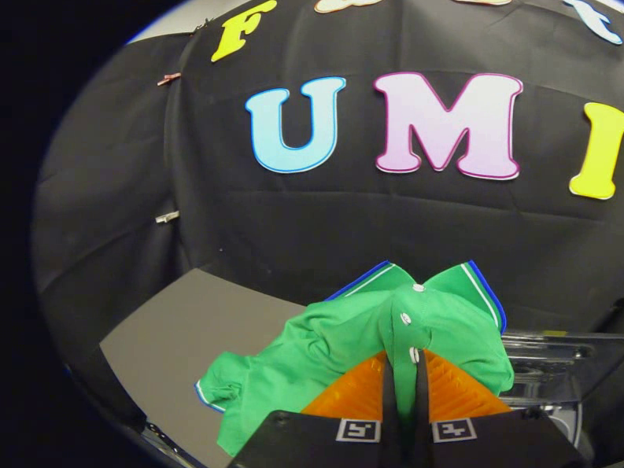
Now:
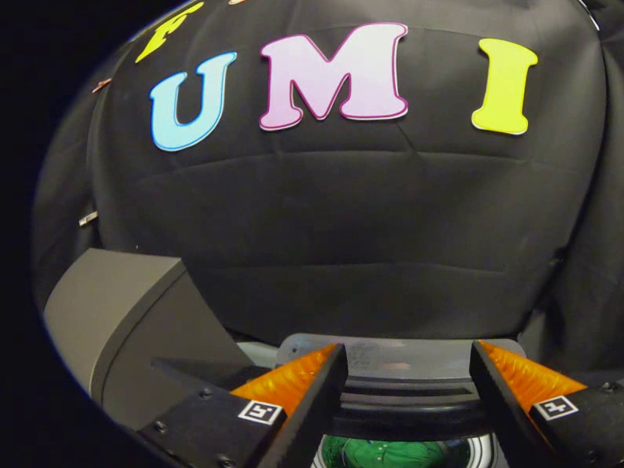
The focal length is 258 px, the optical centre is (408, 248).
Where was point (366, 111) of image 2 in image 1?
[481, 169]
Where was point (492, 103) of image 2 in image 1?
[589, 169]
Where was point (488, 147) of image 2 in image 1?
[578, 209]
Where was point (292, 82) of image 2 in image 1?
[411, 126]
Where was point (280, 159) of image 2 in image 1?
[393, 200]
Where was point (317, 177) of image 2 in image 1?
[430, 222]
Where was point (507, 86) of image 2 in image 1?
[604, 153]
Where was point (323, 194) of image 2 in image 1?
[433, 238]
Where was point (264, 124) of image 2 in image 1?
[381, 165]
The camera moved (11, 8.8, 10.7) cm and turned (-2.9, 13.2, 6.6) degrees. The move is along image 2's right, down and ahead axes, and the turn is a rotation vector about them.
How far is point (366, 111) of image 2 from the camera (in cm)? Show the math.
Same point in image 1: (481, 169)
Lens distortion: too large to triangulate
Depth ≈ 50.6 cm
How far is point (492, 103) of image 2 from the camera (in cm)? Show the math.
Same point in image 1: (589, 169)
Lens distortion: too large to triangulate
Depth ≈ 50.9 cm
